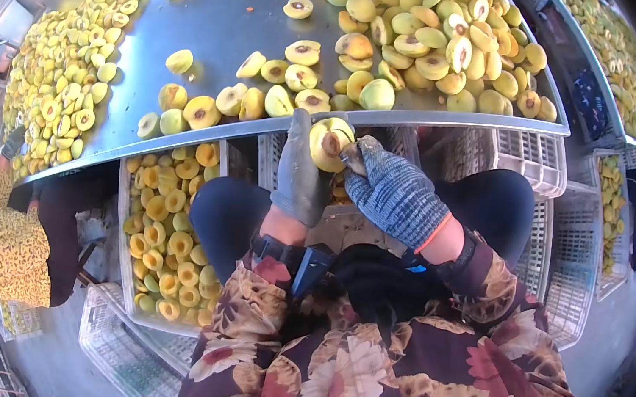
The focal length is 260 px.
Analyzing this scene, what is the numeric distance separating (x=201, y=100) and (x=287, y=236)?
305 millimetres

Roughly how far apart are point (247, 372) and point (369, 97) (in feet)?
1.336

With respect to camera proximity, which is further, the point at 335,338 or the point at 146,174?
the point at 146,174

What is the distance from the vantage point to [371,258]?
0.433 m

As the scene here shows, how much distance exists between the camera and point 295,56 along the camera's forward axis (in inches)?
16.70

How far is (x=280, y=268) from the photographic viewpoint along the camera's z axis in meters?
0.296

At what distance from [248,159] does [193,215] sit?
38.9 cm

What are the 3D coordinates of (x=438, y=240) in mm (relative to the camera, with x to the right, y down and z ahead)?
(127, 42, 249)

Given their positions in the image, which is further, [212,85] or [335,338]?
[212,85]

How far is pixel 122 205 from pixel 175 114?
1.278ft

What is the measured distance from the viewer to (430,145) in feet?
2.339

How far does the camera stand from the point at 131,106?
482 mm

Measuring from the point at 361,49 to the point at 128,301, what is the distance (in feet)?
2.787

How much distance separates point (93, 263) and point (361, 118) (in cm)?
127.8

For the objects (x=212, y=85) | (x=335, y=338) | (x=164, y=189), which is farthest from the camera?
(x=164, y=189)

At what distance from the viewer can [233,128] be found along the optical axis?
40.2cm

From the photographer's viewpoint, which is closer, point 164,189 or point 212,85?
point 212,85

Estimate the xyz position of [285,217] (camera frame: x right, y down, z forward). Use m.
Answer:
(-0.037, 0.022, 0.301)

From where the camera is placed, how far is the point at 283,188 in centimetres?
29.1

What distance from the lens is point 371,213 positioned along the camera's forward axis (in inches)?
10.78

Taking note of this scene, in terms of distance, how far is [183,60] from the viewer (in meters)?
0.435

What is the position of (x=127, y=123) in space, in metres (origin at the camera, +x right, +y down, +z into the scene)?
(-0.444, -0.185, 0.477)

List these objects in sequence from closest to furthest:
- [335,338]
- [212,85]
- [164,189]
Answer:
[335,338] < [212,85] < [164,189]
